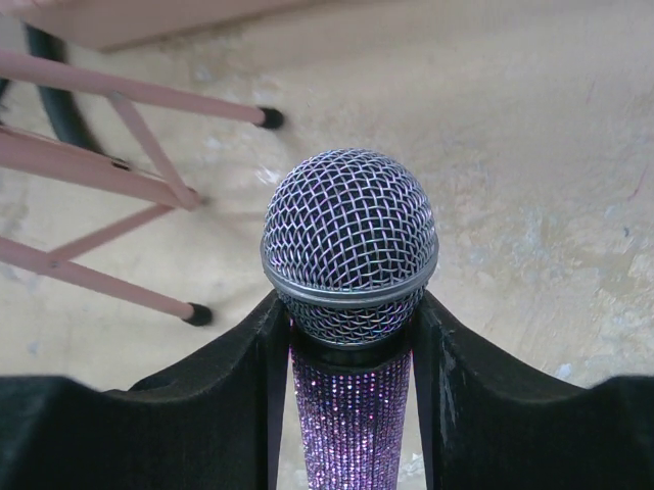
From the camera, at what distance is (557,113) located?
0.315 metres

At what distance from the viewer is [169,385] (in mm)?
74

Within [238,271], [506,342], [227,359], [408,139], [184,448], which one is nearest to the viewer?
[184,448]

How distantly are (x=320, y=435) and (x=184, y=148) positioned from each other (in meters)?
0.361

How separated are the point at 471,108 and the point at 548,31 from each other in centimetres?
7.9

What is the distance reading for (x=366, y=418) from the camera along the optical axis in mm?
140

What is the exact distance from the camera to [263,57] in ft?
1.373

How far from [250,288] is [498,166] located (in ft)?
0.755

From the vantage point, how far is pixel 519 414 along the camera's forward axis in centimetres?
5.1

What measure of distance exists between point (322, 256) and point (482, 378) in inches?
1.96

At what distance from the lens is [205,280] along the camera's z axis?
41.7 centimetres

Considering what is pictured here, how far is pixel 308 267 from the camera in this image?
4.38 inches

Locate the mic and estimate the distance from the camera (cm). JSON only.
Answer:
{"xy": [349, 230], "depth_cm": 10.9}

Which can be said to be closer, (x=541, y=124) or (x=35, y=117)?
(x=541, y=124)

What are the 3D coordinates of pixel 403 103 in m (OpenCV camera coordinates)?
(0.063, -0.116, 0.361)

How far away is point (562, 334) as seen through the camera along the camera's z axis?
11.77 inches

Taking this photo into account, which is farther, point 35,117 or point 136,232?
point 35,117

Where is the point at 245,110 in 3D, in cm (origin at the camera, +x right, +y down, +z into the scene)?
(-6.5, -10.8, 36.4)
